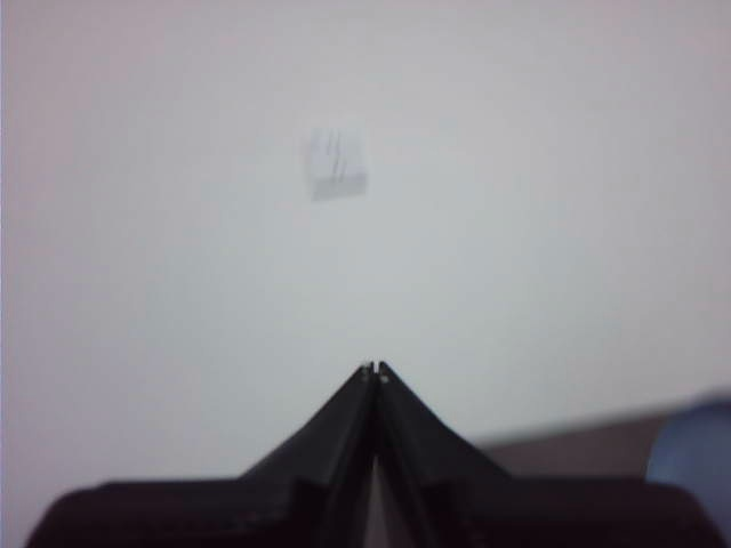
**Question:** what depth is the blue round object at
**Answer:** 71.4 cm

